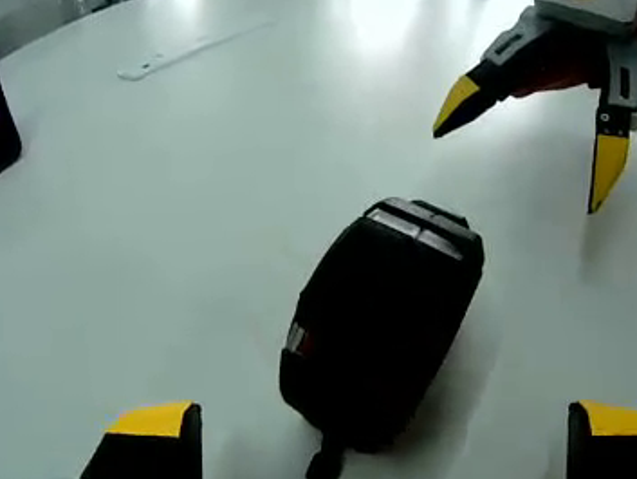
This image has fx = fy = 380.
[INFO] the point at <558, 356> range from camera: 16.8 cm
[INFO] the tape measure at <381, 317> camera depth: 10.1 cm
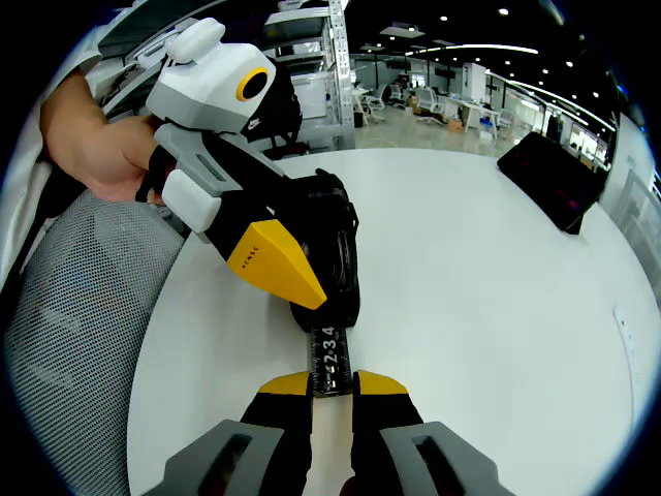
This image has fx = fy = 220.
[INFO] the point at <472, 261> range from camera: 18.2 cm
[INFO] the blade at <331, 357> camera depth: 11.9 cm
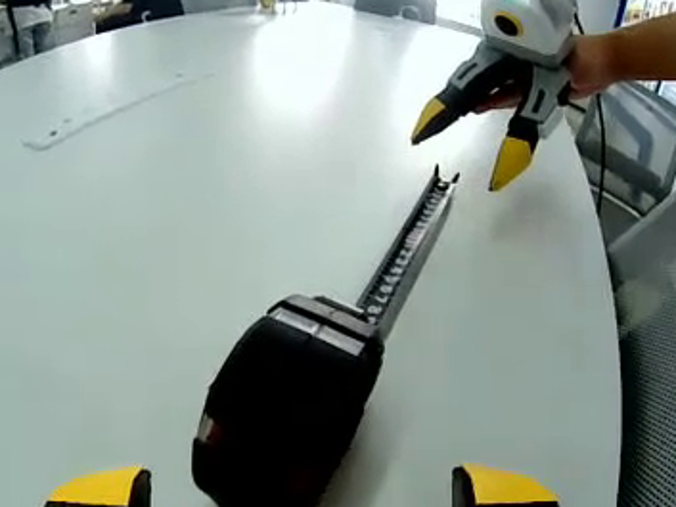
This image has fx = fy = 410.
[INFO] the point at <462, 352> range from camera: 23.7 cm
[INFO] the point at <372, 406> camera depth: 20.0 cm
